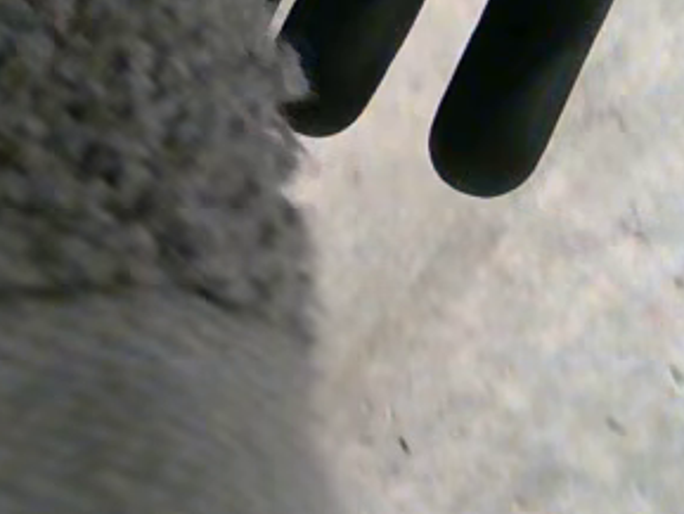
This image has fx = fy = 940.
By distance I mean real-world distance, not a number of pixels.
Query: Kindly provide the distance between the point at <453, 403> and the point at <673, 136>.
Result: ~23.0 cm
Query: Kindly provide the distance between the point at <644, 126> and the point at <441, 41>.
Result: ~15.5 cm
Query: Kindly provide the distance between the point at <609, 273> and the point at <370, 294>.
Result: ~15.3 cm
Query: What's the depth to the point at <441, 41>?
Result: ~70.6 cm
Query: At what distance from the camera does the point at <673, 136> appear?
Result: ~65.0 cm
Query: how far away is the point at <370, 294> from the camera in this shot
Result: ~65.6 cm
